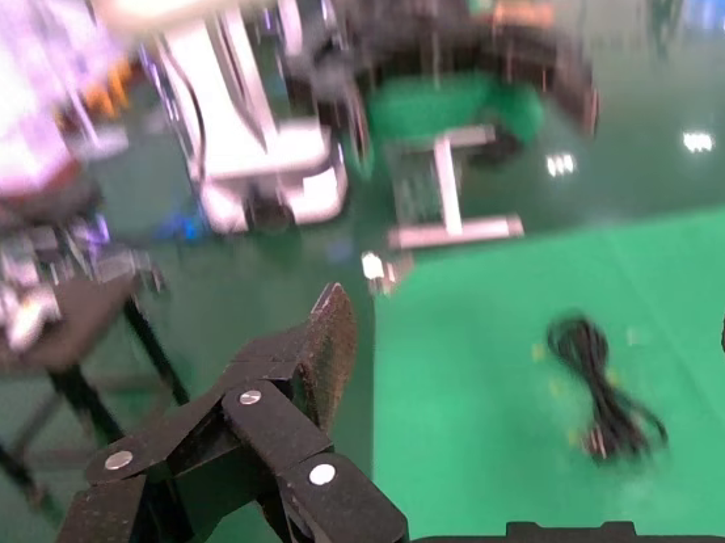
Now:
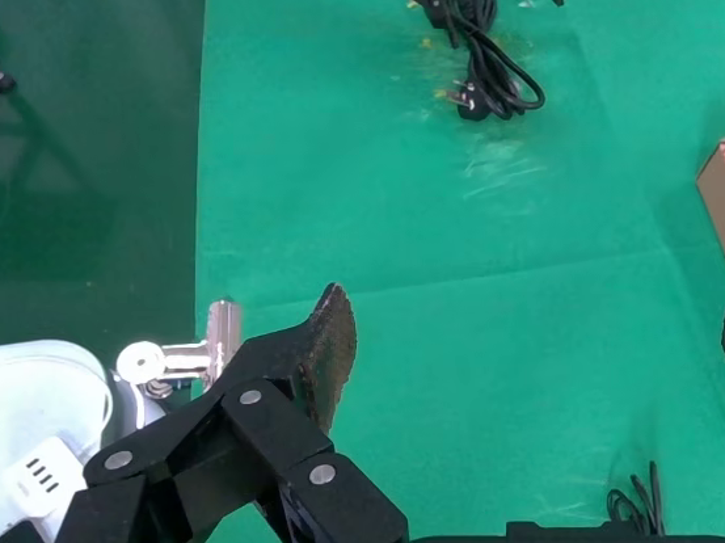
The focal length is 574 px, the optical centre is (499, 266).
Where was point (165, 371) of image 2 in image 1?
out of view
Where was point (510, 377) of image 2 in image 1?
out of view
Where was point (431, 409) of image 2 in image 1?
out of view
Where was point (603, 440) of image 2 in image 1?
out of view
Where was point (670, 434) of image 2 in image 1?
out of view
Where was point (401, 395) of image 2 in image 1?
out of view
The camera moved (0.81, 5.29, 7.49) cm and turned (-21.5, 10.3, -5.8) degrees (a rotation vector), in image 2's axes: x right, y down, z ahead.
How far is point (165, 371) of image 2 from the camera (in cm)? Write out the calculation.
In image 1: out of view, so can't triangulate
Depth by eye ≈ 31.2 cm
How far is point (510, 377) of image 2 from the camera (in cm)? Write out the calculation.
In image 1: out of view, so can't triangulate
Depth by eye ≈ 36.8 cm
